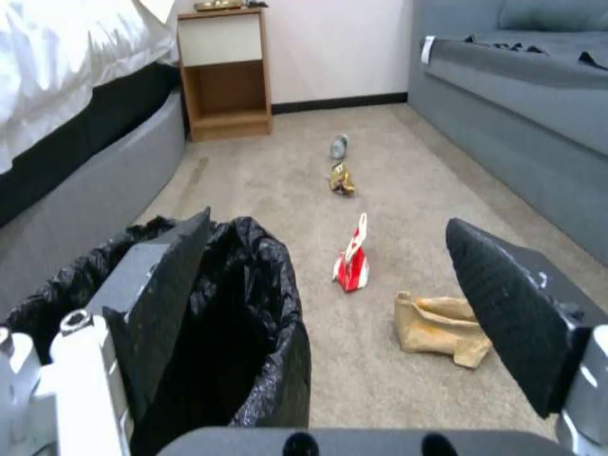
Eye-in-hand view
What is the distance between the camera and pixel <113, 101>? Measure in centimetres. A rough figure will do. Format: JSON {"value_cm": 93}
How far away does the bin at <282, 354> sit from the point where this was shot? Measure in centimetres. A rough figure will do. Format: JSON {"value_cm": 21}
